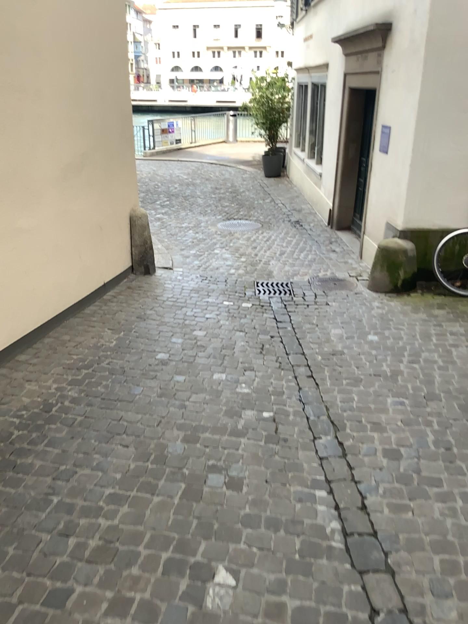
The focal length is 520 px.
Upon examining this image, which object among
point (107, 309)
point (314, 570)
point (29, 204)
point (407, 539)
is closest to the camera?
point (314, 570)

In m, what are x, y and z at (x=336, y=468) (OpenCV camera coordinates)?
(0.50, 0.79, 2.52)

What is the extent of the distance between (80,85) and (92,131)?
1.24ft

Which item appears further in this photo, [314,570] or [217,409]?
[217,409]

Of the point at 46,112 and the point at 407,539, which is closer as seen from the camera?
the point at 407,539

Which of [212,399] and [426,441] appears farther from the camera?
[212,399]

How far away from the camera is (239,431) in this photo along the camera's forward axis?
2.80m

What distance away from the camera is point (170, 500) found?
7.40 feet

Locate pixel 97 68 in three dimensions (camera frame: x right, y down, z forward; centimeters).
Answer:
(-115, -201, 439)

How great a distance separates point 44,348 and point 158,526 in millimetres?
1963

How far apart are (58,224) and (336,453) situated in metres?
2.66

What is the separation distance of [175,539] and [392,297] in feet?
11.7

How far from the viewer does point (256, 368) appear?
354cm

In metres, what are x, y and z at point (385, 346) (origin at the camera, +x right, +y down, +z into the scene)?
(1.14, 0.31, 3.89)

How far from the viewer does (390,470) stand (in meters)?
2.48

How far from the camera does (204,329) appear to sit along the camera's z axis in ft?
13.6

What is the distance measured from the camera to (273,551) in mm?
1987

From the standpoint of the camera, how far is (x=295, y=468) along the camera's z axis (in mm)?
2514

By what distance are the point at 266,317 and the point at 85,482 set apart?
96.5 inches

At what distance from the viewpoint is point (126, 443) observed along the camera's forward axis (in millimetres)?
2641

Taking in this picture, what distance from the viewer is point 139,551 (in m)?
1.97

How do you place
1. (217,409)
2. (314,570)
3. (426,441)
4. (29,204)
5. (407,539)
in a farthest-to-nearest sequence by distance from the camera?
(29,204) → (217,409) → (426,441) → (407,539) → (314,570)

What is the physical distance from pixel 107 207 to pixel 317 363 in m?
2.47
